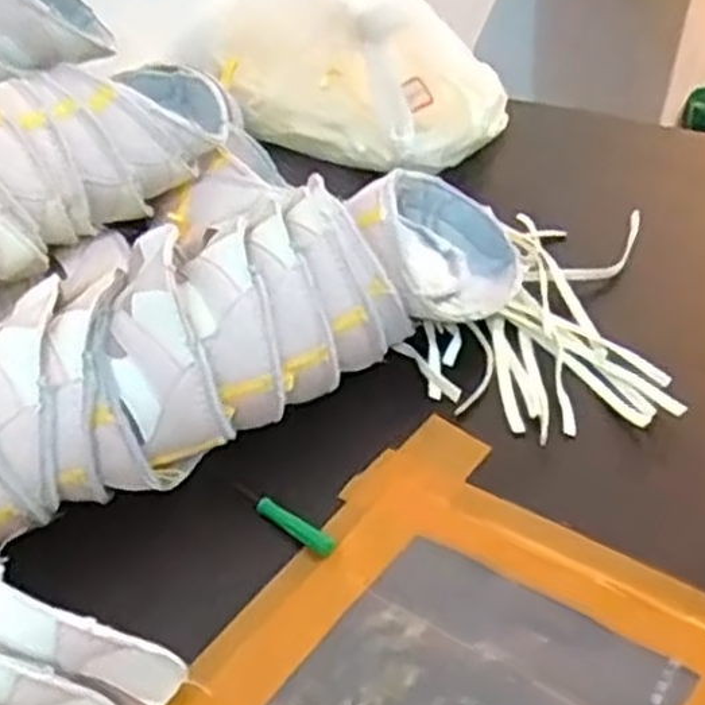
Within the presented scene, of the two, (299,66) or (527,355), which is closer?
(527,355)

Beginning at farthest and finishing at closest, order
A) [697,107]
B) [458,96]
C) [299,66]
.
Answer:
[697,107] → [299,66] → [458,96]

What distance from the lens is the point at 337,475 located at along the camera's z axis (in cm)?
62.0

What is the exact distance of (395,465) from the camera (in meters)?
0.502

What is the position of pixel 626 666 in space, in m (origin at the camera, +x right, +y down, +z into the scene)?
(0.116, 0.133, 0.404)

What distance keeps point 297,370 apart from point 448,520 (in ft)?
0.362

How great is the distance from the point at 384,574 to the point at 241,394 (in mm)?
117

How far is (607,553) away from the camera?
44.7 centimetres

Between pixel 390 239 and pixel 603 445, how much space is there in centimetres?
16.5

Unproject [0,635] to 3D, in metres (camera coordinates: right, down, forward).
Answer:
(-0.128, 0.103, 0.347)

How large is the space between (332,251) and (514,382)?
0.131 meters

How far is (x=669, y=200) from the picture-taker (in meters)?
0.684

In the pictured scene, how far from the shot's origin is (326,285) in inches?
20.10

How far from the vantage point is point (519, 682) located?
40.1 cm

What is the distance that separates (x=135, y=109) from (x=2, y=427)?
0.213 meters

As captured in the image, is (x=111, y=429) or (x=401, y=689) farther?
(x=111, y=429)

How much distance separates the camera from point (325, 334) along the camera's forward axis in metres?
0.508

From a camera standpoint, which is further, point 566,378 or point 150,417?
point 566,378

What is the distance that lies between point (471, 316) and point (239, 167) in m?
0.181

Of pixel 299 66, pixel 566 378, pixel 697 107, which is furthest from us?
pixel 697 107

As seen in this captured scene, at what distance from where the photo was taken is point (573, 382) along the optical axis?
1.788 ft

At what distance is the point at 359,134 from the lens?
2.545ft

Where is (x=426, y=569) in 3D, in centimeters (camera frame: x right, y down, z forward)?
(3.5, 10.3, 45.3)
